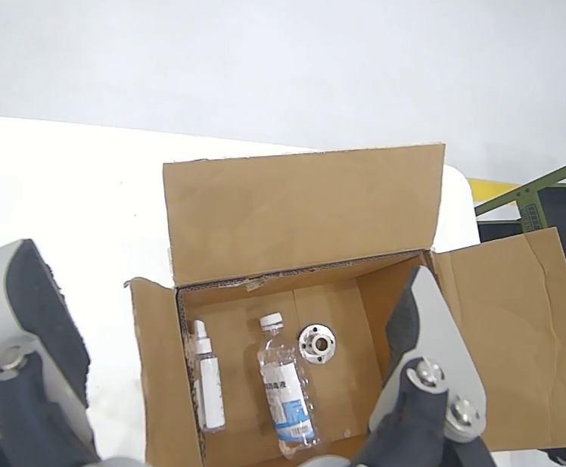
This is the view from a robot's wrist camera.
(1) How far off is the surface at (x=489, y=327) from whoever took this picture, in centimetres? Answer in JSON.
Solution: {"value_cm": 42.4}
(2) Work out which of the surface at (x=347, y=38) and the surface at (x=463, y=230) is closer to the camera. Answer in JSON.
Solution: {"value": "surface at (x=463, y=230)"}
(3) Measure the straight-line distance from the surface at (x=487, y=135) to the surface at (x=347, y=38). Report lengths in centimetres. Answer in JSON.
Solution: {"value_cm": 76.7}
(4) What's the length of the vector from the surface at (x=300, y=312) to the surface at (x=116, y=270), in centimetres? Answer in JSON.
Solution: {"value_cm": 26.2}
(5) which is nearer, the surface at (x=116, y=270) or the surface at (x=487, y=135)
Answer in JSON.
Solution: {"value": "surface at (x=116, y=270)"}
